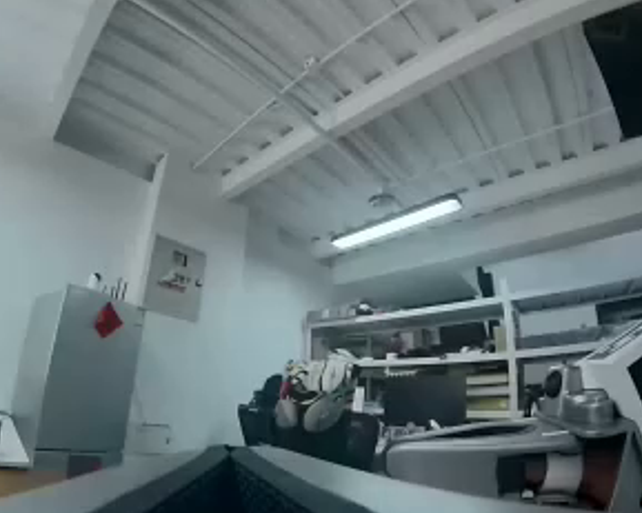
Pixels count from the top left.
Prompt: What is the depth value of the spot at pixel (529, 174)?
Response: Around 3.03 m

Prompt: What's the depth of the spot at pixel (241, 312) in this frame?
Response: Around 2.86 m

Prompt: Depth estimate for the spot at pixel (263, 254), please.
Response: Around 3.49 m

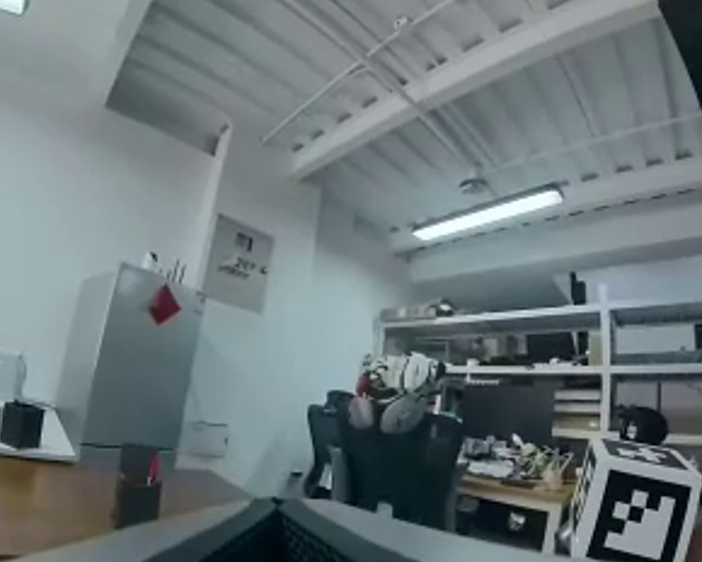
Prompt: What is the depth value of the spot at pixel (296, 197)?
Response: Around 2.97 m

Prompt: What's the depth of the spot at pixel (468, 221) in this frame?
Response: Around 2.91 m

Prompt: Depth estimate for the spot at pixel (265, 478), please.
Response: Around 2.36 m

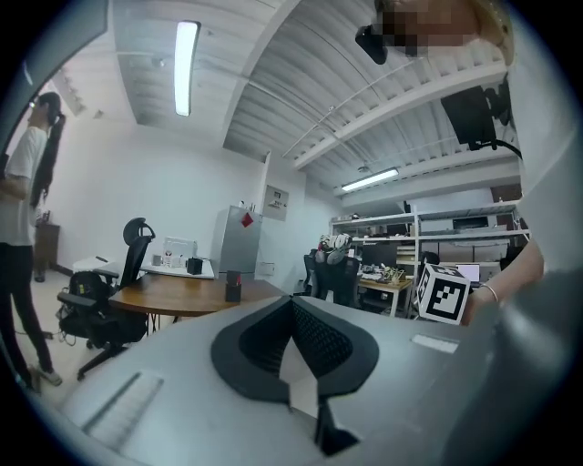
Prompt: What is the depth value of the spot at pixel (337, 291)?
Response: Around 1.38 m

Prompt: What's the depth of the spot at pixel (187, 220) in this frame?
Response: Around 1.80 m

Prompt: Depth estimate for the spot at pixel (250, 233), please.
Response: Around 1.85 m

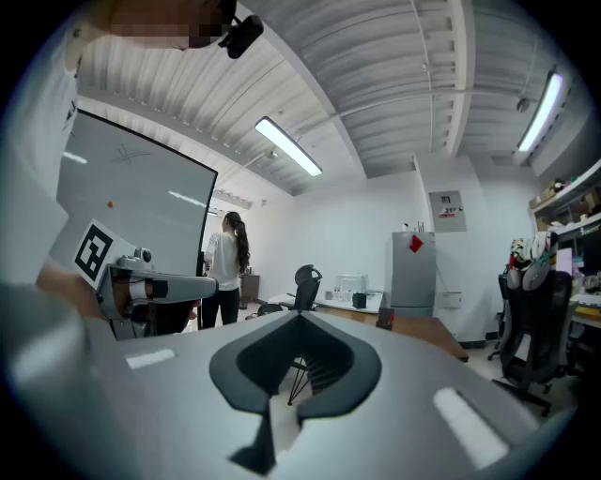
Prompt: What is the depth value of the spot at pixel (251, 125)?
Response: Around 1.63 m

Prompt: What's the depth of the spot at pixel (368, 239) in this frame?
Response: Around 2.19 m

Prompt: Depth estimate for the spot at pixel (256, 187), please.
Response: Around 3.23 m

